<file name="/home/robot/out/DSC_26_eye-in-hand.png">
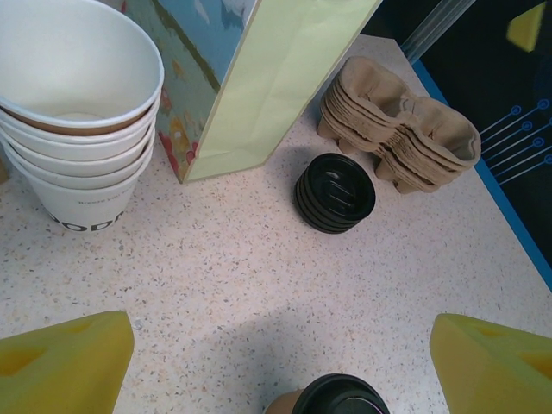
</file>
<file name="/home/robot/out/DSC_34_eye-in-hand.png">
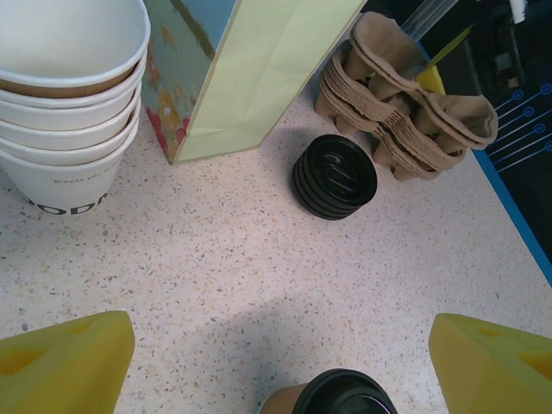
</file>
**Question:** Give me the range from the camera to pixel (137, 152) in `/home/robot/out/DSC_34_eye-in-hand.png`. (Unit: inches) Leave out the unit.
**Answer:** 12.8

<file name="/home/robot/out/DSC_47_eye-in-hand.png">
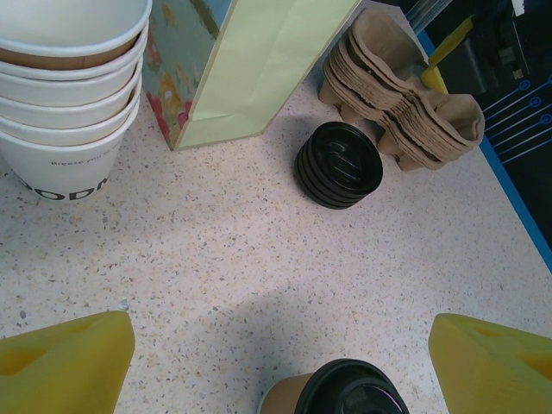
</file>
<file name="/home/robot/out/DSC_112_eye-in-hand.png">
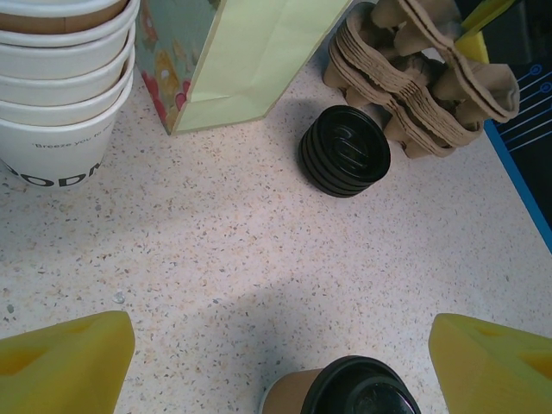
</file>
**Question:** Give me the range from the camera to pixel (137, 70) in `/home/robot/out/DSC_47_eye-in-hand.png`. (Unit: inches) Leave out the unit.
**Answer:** 6.8

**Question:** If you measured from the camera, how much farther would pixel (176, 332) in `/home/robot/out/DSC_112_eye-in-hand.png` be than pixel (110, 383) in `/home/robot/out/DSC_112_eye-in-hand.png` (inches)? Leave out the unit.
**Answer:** 6.7

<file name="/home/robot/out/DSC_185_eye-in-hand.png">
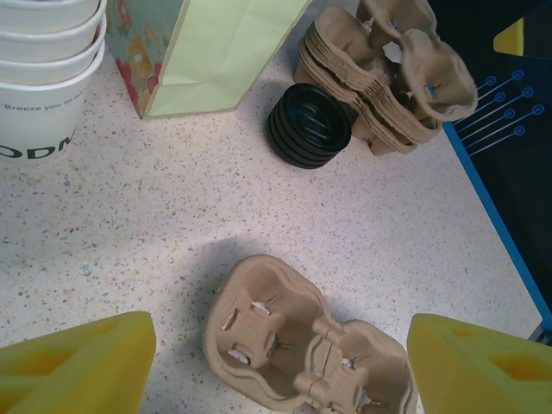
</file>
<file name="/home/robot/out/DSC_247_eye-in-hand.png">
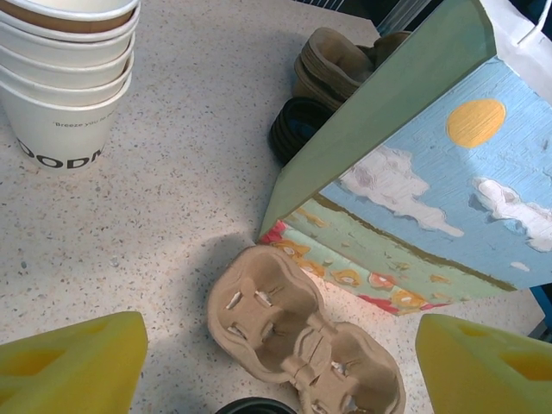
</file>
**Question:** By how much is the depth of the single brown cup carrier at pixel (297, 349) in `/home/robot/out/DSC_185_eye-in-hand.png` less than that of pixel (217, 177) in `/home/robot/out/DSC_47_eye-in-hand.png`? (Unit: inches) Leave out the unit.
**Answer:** 2.5

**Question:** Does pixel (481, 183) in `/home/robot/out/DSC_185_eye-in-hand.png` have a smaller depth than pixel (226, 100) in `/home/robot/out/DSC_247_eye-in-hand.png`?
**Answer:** no

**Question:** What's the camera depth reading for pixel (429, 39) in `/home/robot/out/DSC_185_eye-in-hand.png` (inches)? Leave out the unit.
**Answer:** 16.3

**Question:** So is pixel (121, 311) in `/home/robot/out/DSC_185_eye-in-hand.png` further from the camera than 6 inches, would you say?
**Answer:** yes

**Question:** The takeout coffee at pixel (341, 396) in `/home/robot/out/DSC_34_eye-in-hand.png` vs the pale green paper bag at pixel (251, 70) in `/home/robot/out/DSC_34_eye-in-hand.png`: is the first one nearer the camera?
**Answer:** yes

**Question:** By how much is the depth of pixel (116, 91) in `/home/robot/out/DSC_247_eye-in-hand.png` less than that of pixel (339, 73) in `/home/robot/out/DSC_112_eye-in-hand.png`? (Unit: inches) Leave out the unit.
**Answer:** 6.7

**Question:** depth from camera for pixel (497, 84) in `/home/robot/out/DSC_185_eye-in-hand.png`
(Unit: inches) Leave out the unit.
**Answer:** 24.8

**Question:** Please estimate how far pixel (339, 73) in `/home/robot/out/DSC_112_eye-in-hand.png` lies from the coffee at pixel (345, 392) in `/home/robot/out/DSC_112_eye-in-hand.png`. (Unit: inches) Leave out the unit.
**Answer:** 13.4

